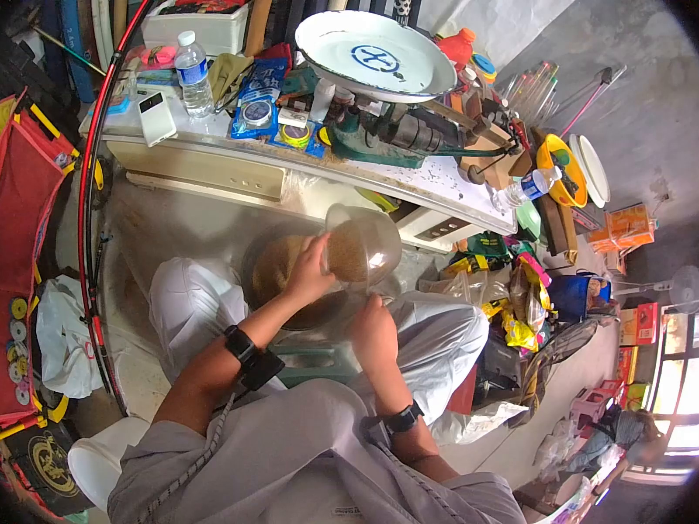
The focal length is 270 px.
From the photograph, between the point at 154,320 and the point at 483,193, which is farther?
the point at 483,193

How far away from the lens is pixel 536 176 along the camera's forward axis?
0.534 meters

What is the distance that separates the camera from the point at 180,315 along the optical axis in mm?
354

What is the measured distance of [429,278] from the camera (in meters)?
1.031

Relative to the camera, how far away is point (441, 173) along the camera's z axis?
0.620 meters

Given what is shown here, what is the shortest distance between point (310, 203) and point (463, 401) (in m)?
0.889

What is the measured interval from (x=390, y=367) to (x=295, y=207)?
0.610 metres

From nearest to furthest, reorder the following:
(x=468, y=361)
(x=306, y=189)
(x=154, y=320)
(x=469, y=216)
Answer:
(x=154, y=320) < (x=468, y=361) < (x=469, y=216) < (x=306, y=189)

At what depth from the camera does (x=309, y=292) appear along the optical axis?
444mm

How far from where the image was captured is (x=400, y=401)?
357 millimetres

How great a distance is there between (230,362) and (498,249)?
0.991 m

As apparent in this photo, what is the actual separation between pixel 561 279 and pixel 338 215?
4.233ft

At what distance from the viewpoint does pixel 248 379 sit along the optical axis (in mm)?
354

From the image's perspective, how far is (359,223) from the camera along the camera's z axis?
1.696 ft

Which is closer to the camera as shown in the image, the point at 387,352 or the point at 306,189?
the point at 387,352

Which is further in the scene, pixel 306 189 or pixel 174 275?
pixel 306 189

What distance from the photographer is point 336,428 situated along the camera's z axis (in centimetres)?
27.6

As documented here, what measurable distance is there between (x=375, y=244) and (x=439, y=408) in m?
0.375

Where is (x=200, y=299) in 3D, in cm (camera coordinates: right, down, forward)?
(-24.3, 6.2, 38.7)

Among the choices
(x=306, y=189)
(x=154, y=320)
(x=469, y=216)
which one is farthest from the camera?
(x=306, y=189)

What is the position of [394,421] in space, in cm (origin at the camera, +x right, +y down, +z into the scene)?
(6.8, 24.0, 34.8)

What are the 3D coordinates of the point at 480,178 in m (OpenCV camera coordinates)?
(0.341, -0.216, 0.610)

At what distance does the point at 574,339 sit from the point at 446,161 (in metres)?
1.576
